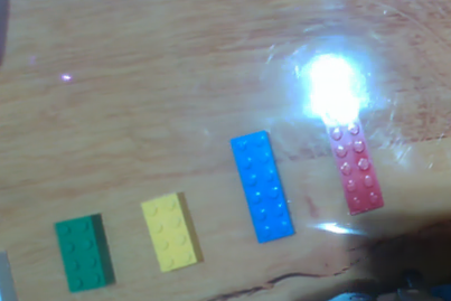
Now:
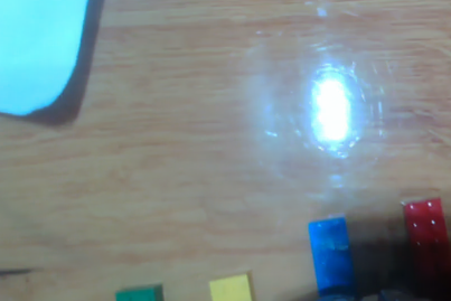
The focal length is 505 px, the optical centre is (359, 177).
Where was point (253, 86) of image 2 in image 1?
[165, 14]
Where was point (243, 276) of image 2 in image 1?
[173, 196]
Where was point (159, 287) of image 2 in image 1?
[98, 216]
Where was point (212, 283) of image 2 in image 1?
[143, 204]
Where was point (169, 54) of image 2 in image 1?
out of view
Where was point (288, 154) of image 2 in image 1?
[206, 77]
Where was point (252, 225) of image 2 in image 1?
[179, 149]
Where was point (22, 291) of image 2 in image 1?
out of view
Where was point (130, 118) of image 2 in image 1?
[51, 58]
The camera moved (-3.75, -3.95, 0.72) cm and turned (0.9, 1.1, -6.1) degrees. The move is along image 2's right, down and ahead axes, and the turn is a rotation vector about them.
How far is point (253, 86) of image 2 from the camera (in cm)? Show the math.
Match in image 1: (165, 14)
Lens distortion: small
Corrected for the turn = (165, 14) rotated by (-0.9, -1.1, 6.1) degrees = (173, 1)
Shift in y = 1 − 86 = -85 px
Pixels from centre = 1 − 177 = -176 px
Depth = (focal length × move down − pixels from centre × move ahead) ÷ shift = (505 × (-3.95) − (-176) × 0.72) ÷ (-85) = (-1994.75 − (-126.72)) ÷ (-85) = -1868.03 ÷ (-85) = 22.0 cm
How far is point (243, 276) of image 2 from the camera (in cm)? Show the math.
Match in image 1: (173, 196)
Lens distortion: small
Corrected for the turn = (173, 196) rotated by (-0.9, -1.1, 6.1) degrees = (160, 184)
Shift in y = 184 − 276 = -92 px
Pixels from centre = 184 − 177 = 7 px
Depth = (focal length × move down − pixels from centre × move ahead) ÷ shift = (505 × (-3.95) − 7 × 0.72) ÷ (-92) = (-1994.75 − 5.04) ÷ (-92) = -1999.79 ÷ (-92) = 21.7 cm
